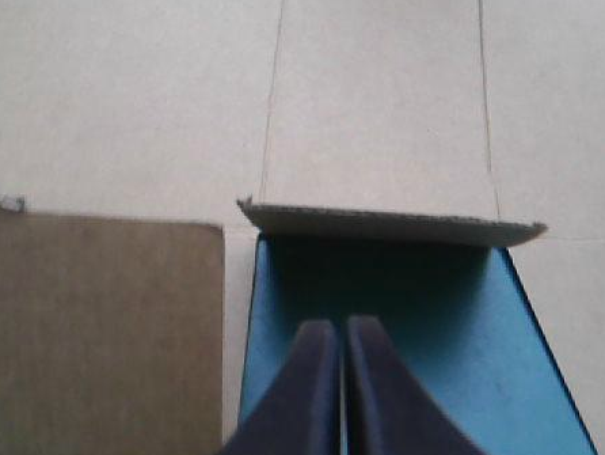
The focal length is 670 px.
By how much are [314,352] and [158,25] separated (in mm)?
273

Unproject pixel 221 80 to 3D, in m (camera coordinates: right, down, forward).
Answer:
(-0.038, -0.070, 0.319)

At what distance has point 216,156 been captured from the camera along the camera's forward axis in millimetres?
298

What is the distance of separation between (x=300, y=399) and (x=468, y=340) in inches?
7.17

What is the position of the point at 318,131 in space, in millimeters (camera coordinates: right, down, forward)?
(7, -44, 305)

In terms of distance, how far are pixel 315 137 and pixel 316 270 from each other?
6.6 centimetres

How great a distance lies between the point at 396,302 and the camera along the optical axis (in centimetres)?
26.6

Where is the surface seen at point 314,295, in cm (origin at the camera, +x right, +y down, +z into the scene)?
(0.5, 2.7, 26.8)

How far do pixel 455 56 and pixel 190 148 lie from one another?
5.42 inches

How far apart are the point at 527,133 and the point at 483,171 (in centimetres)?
3.1

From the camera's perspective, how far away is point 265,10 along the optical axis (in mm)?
341

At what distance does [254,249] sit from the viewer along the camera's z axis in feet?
0.910

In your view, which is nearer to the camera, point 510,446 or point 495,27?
point 510,446

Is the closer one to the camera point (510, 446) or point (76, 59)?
point (510, 446)

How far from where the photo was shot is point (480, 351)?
0.843 feet

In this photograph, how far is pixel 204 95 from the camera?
0.315m

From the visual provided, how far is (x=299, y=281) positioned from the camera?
10.65 inches

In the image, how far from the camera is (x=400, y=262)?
27.4 centimetres

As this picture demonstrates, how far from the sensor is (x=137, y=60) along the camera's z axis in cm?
32.5

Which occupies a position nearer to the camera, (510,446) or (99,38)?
(510,446)

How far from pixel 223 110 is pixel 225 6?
0.068 meters
